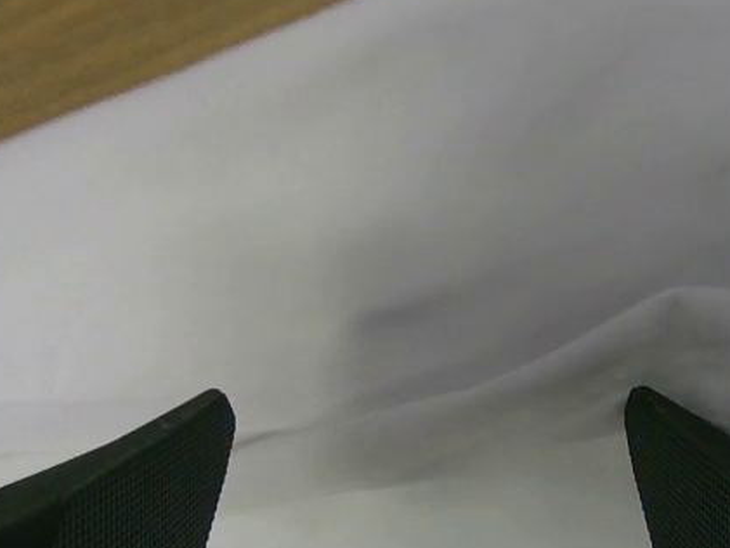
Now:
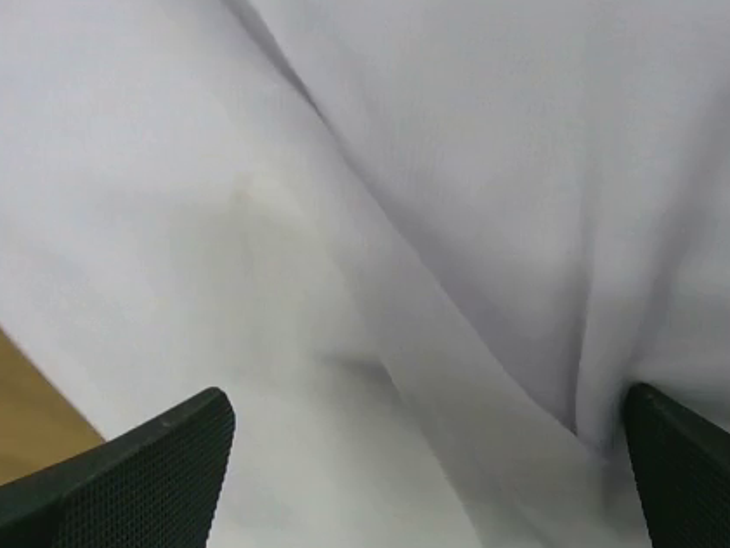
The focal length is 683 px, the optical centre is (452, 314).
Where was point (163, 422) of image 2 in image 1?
on the gripper
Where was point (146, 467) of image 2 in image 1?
on the gripper
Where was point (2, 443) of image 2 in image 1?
out of view
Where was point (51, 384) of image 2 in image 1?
out of view
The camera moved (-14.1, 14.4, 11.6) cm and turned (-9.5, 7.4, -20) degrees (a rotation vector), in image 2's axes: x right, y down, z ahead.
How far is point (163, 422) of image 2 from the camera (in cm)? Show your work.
In image 1: it moves with the camera, so can't triangulate
Depth by eye ≈ 12.3 cm
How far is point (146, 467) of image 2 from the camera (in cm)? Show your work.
In image 1: it moves with the camera, so can't triangulate
Depth by eye ≈ 10.8 cm
